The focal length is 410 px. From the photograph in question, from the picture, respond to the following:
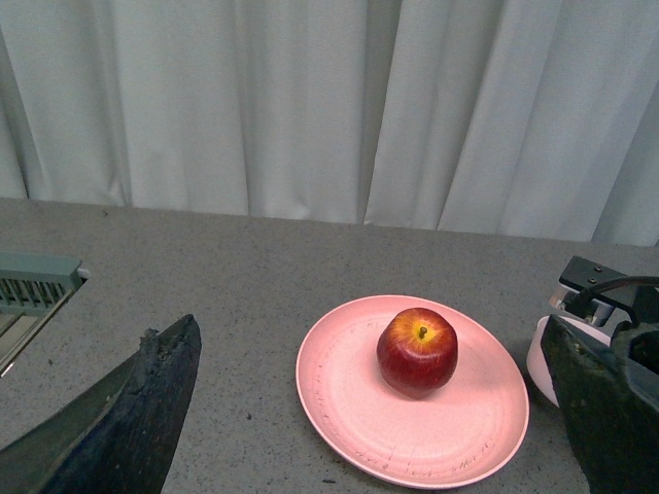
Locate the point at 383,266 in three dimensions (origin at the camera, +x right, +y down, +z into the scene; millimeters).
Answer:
(82, 19, 617)

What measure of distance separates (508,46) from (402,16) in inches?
5.74

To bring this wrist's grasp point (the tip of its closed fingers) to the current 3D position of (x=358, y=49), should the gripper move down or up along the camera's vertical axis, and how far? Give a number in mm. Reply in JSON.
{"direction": "up", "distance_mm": 298}

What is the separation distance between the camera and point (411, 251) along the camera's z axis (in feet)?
2.15

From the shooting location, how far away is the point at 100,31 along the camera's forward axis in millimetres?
590

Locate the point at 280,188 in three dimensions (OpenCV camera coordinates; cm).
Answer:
(-8.2, -10.9, 69.9)

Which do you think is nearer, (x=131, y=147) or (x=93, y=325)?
(x=93, y=325)

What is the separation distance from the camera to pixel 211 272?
0.59 meters

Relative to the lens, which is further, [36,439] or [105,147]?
[105,147]

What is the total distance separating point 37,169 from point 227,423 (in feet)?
2.01

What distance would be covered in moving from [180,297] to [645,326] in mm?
484

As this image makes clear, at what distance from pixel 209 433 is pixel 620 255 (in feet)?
2.25

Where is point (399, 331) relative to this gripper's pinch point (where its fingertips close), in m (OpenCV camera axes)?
(0.057, 0.057, 0.292)

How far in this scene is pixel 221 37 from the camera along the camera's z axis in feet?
1.86

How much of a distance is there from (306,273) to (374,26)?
353mm

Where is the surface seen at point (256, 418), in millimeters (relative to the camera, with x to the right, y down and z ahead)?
(-69, 158, 392)

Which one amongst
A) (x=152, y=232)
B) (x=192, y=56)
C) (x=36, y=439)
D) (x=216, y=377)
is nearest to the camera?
(x=36, y=439)

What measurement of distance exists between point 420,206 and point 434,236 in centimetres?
5.6

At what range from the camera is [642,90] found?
57.0 centimetres

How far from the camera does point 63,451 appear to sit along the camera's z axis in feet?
0.20

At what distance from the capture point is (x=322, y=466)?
0.36 m

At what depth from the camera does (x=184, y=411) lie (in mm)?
91

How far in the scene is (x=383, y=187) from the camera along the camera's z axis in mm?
667

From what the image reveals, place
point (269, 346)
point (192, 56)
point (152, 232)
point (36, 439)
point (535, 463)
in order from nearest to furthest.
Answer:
1. point (36, 439)
2. point (535, 463)
3. point (269, 346)
4. point (192, 56)
5. point (152, 232)

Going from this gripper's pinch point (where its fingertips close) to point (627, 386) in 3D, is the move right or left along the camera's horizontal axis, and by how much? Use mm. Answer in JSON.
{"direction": "right", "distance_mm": 44}

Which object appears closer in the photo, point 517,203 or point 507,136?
point 507,136

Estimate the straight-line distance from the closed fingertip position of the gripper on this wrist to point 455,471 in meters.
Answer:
0.32
